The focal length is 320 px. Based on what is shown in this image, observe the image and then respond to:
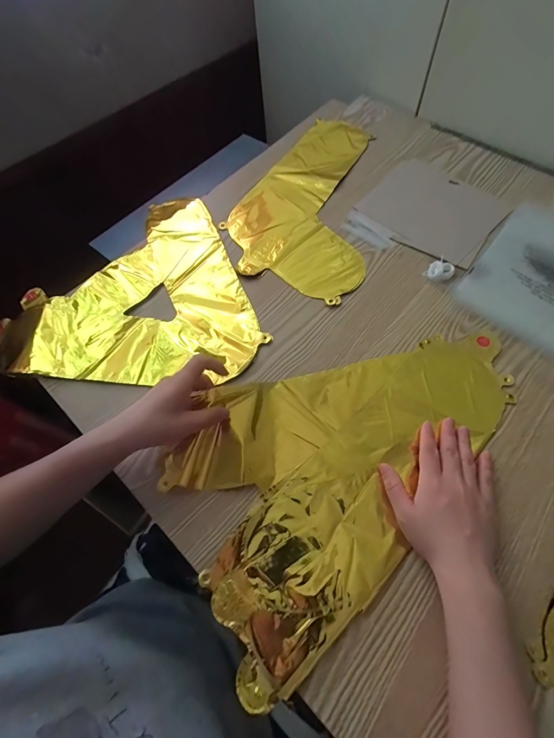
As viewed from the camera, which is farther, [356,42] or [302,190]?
[356,42]

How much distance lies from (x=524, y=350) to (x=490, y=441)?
0.456 feet

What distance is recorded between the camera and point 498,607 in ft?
0.86

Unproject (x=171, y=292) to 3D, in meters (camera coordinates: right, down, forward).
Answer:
(-0.157, -0.115, 0.482)

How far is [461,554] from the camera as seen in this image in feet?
0.91

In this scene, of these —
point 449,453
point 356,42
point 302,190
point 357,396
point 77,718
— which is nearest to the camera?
point 77,718

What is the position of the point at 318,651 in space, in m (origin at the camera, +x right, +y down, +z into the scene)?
(0.036, 0.247, 0.283)

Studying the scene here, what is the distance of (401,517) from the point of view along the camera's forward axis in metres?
0.31

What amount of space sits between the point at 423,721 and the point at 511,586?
5.33 inches

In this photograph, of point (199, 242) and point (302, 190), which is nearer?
point (199, 242)

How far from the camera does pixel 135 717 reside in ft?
0.76

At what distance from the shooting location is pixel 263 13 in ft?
3.05

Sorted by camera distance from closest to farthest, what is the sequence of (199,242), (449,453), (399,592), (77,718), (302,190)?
(77,718) < (399,592) < (449,453) < (199,242) < (302,190)

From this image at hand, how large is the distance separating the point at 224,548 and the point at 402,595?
6.85 inches

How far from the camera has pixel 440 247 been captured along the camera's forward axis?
55.9 centimetres

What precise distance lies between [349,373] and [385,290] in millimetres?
144

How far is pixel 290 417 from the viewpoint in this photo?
0.38 meters

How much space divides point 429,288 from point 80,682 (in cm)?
53.8

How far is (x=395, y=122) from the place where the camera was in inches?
25.18

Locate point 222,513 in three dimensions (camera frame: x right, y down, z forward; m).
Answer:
(-0.058, 0.153, 0.342)

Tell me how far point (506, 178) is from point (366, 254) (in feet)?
1.00

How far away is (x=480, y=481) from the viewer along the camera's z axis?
0.33 m
